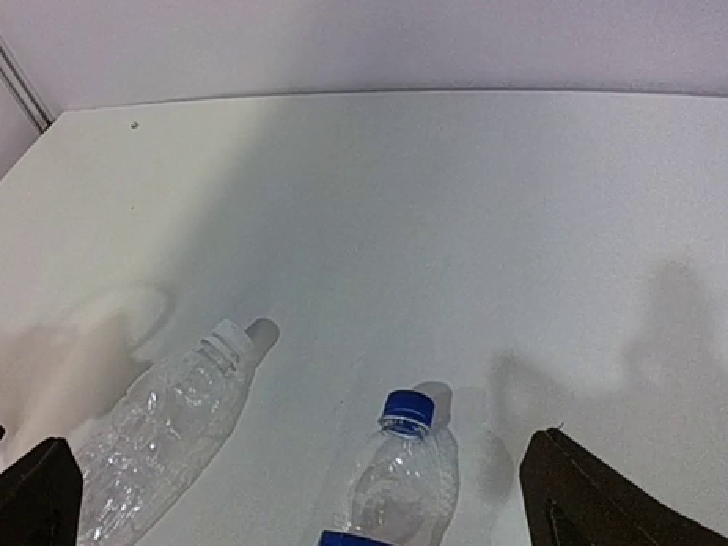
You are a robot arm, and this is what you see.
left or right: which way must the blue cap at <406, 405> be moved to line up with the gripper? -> Left
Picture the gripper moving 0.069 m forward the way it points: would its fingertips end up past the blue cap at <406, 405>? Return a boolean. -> False
